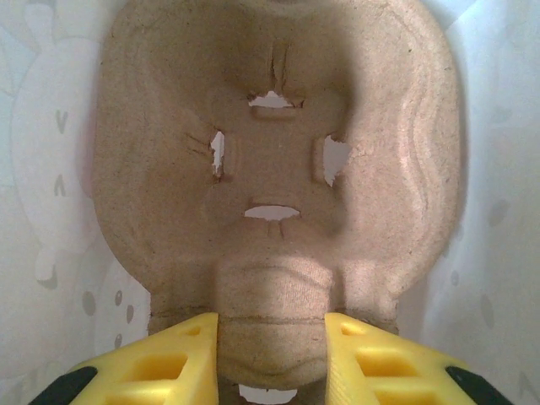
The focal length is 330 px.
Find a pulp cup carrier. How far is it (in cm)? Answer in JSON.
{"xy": [270, 169], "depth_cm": 12.5}
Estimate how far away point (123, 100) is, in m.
0.090
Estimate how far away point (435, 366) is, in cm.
6.3
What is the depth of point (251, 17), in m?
0.098
